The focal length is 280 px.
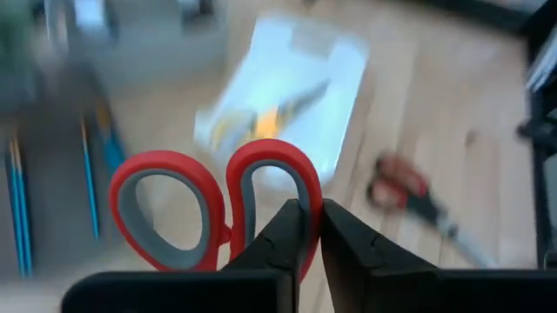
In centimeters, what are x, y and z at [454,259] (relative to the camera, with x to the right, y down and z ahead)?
(19.4, 11.2, 31.2)

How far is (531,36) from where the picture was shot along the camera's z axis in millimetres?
488

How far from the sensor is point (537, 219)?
0.345m

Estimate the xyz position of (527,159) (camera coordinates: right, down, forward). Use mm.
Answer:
(341, 0, 385)

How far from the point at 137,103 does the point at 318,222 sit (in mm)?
339

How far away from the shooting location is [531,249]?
32.7cm

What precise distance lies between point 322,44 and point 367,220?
225 mm

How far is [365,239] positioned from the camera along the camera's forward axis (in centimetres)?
7.2

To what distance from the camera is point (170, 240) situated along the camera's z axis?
0.289 m

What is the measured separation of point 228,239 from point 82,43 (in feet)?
1.006

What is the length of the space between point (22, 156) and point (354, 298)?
0.388 meters

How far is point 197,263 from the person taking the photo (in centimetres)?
11.0

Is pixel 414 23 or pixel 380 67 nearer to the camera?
pixel 380 67

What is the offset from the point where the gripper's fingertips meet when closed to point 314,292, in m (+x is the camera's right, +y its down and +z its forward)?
(0.024, 0.115, 0.173)

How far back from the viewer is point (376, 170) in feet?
1.150

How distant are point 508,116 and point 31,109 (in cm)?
62.4

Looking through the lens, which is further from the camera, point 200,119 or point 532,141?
point 532,141

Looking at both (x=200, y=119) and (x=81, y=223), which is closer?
(x=81, y=223)

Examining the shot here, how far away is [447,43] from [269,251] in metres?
0.550

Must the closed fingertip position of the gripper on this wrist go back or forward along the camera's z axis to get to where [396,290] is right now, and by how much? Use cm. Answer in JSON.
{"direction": "back", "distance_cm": 6.3}

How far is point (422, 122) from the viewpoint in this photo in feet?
1.297

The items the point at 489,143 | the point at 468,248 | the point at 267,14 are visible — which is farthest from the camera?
the point at 267,14

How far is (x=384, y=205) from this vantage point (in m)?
0.331

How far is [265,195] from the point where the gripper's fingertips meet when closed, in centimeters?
21.5

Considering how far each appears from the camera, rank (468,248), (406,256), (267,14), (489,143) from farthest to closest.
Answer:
(267,14), (489,143), (468,248), (406,256)

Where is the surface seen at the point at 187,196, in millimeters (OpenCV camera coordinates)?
(-103, 42, 311)

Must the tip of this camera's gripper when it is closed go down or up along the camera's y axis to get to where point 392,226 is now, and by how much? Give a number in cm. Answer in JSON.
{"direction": "down", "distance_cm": 5.8}
